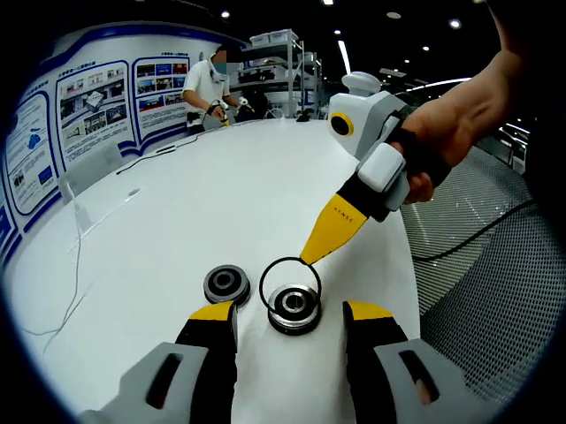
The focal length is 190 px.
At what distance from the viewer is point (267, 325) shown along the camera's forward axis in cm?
13.9

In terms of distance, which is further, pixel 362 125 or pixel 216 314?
pixel 362 125

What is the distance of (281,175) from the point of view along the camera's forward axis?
39.4cm

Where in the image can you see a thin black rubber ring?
(262, 281)

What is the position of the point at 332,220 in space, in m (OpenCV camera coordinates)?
(0.028, 0.002, 0.112)

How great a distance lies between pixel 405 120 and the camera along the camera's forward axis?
0.407 ft

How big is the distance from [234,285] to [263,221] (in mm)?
123

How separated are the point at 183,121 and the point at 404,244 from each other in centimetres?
287.5

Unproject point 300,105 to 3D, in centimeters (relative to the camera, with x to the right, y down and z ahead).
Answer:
(21.3, -187.2, 274.3)

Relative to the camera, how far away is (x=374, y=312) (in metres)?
0.088

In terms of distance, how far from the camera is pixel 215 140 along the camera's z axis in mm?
797

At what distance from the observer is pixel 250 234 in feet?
0.778

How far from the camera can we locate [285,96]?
222.5 centimetres

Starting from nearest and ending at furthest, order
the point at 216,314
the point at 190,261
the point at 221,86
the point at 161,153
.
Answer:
the point at 216,314
the point at 190,261
the point at 161,153
the point at 221,86

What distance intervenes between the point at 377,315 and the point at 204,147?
802mm

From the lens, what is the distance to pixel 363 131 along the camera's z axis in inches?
6.00

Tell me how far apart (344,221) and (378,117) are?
3.91 inches

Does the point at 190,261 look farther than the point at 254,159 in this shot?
No
